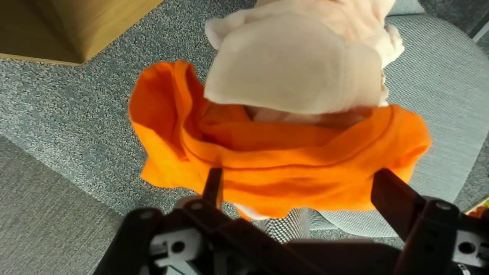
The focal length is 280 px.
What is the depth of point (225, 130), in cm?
16.3
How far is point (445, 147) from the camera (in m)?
0.56
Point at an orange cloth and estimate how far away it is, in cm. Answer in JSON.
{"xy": [296, 165], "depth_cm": 14.9}
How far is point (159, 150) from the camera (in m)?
0.17
